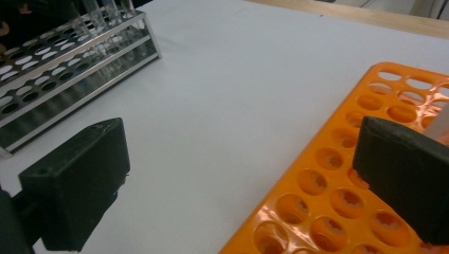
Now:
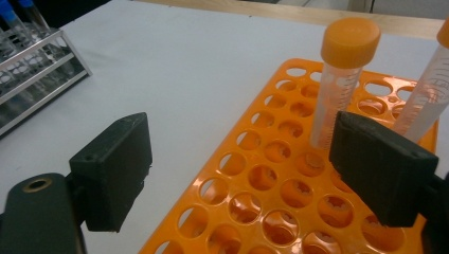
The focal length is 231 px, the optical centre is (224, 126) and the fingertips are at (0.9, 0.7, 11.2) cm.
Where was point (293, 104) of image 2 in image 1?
[390, 107]
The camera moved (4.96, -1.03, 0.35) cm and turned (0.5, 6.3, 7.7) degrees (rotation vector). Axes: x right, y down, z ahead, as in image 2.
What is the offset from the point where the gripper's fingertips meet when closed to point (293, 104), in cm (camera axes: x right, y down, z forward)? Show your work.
Same point in image 1: (390, 107)
Lens distortion: small
Without the rotation = (390, 107) rotated by (-0.5, -6.3, -7.7) degrees = (351, 91)
Parallax in x = 351 − 293 = 58 px
Pixels from centre = 351 − 224 = 127 px
Depth = (focal length × move right − pixels from centre × move ahead) ÷ parallax = (231 × 4.96 − 127 × 0.35) ÷ 58 = (1145.76 − 44.45) ÷ 58 = 1101.31 ÷ 58 = 19.0 cm
Right of the camera = (x − centre x) × depth ÷ focal length = (293 − 224) × 19.0 ÷ 231 = 5.7 cm
Down from the camera = (y − centre y) × depth ÷ focal length = (104 − 126) × 19.0 ÷ 231 = -1.8 cm
From the fingertips = (right, down, depth) − fingertips = (5.7, -1.8, 19.0) − (0.9, 0.7, 11.2) = (4.8, -2.5, 7.8) cm
Would the fingertips close on that exact spot? no
